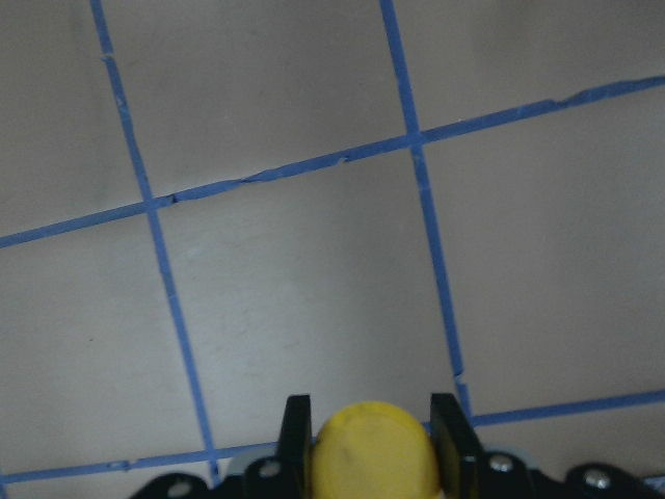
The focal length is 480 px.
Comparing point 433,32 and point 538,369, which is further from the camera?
point 538,369

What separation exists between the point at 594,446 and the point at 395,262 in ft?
0.733

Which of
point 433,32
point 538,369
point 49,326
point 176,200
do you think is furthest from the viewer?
point 49,326

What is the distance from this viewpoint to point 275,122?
0.401 meters

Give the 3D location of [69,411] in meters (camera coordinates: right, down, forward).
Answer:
(-0.264, 0.161, 0.479)

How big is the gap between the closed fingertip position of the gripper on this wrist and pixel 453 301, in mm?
254

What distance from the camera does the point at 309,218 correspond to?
1.341 feet

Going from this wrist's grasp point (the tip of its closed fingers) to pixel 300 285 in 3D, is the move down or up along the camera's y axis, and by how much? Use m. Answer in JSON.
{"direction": "up", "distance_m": 0.027}

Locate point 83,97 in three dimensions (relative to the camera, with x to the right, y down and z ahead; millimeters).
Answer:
(-222, -135, 427)

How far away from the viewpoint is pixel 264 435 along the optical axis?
446 mm

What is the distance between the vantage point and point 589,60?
13.96 inches

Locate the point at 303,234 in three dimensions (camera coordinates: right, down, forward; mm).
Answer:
(-26, -13, 411)

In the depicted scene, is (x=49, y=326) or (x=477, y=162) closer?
(x=477, y=162)

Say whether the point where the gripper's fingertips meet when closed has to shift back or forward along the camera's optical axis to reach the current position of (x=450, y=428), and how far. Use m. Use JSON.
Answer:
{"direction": "back", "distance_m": 0.027}

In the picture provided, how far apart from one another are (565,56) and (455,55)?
0.080 meters

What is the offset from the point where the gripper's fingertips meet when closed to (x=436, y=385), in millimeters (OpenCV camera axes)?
(75, 58, 252)

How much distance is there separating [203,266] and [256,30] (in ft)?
0.670

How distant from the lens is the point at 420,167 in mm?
387

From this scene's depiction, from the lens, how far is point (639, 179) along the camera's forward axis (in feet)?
1.184

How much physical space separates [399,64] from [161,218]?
242mm

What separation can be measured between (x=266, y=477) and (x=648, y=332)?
1.227ft

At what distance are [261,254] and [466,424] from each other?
307mm

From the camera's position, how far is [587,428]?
395 millimetres

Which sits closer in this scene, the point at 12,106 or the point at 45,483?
the point at 12,106

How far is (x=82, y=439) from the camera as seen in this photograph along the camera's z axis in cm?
48.1

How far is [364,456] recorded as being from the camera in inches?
5.64

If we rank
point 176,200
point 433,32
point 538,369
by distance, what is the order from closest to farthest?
point 433,32 → point 538,369 → point 176,200
